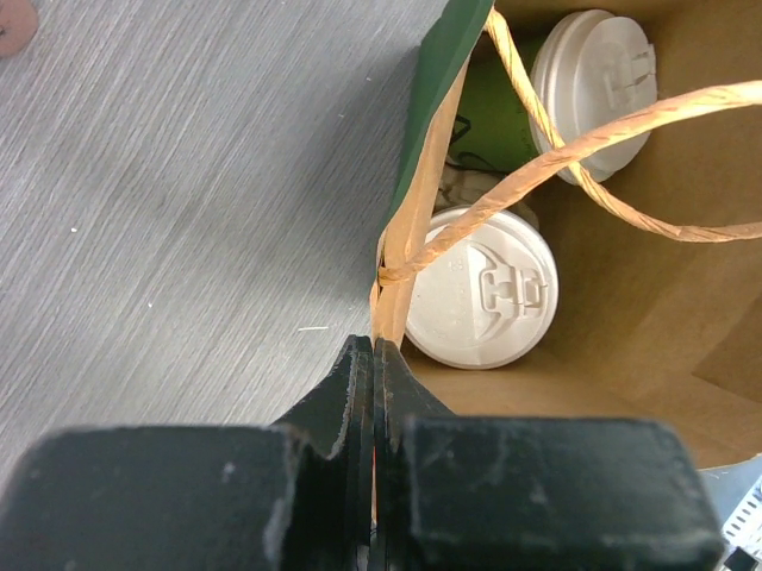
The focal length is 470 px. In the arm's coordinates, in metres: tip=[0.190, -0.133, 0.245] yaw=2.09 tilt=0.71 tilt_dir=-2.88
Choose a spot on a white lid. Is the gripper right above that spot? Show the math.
White lid: at (485, 300)
Where the gripper would land: (310, 255)
Gap right in the picture ≈ 0.079 m
Gap up in the picture ≈ -0.007 m
Picture right, in the arm's axes = (cos(yaw), sin(yaw)) = (cos(2.09), sin(2.09)) = (-0.496, 0.868)
Picture up, in the arm's axes = (-sin(yaw), cos(yaw)) = (-0.868, -0.496)
Move = gap right × picture right + gap up × picture up = 0.079 × (-0.496, 0.868) + (-0.007) × (-0.868, -0.496) = (-0.033, 0.072) m
Goal = tip + move = (0.190, -0.133) + (-0.033, 0.072) = (0.157, -0.061) m
Length of the move = √((-0.033)² + 0.072²) = 0.079 m
Lined up (within 0.02 m)? 0.079 ≥ 0.02, so no
